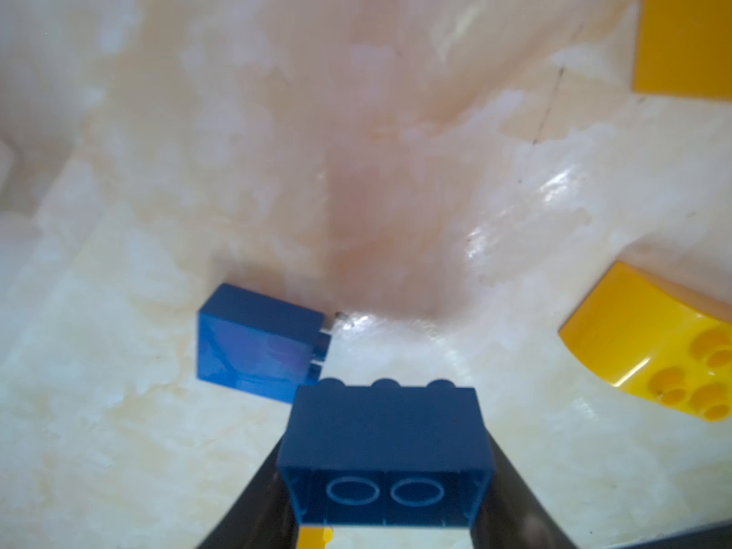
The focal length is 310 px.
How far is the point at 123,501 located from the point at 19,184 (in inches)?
7.78

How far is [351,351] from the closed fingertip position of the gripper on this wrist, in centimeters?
3.5

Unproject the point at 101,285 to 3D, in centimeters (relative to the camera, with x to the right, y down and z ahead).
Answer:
(-9.7, 0.4, 11.9)

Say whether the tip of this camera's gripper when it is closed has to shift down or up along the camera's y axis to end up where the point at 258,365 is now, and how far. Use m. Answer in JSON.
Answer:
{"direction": "up", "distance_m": 0.017}

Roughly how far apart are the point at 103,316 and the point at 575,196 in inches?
6.81

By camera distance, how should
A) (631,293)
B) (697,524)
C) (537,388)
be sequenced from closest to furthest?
(631,293)
(537,388)
(697,524)

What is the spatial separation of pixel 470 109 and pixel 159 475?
0.770ft

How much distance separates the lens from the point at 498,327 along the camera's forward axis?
0.111 metres

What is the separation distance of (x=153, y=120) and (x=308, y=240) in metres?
0.052

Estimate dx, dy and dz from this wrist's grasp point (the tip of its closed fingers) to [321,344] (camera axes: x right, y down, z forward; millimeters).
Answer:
(-20, -24, 15)

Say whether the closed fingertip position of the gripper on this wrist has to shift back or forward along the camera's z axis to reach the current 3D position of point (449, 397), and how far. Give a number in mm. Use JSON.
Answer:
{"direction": "back", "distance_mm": 21}

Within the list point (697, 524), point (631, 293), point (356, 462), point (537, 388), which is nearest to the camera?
point (356, 462)

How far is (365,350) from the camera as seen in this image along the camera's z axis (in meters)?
0.123

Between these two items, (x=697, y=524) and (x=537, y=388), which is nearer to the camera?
(x=537, y=388)

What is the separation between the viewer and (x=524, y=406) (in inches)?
5.13

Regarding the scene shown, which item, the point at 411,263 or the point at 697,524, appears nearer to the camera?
the point at 411,263

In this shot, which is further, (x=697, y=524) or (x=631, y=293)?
(x=697, y=524)

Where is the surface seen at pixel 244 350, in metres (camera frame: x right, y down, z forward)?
(-0.041, 0.024, 0.107)

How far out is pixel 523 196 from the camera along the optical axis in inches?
3.39

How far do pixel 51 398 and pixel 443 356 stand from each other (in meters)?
0.187

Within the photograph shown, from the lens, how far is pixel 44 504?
22.0cm

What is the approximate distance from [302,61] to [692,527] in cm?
28.6

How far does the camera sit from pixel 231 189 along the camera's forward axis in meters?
0.095

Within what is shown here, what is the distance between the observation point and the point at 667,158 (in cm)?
7.7

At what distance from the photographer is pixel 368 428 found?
70 mm

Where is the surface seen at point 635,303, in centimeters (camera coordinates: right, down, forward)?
(8.1, 0.8, 8.8)

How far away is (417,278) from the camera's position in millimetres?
104
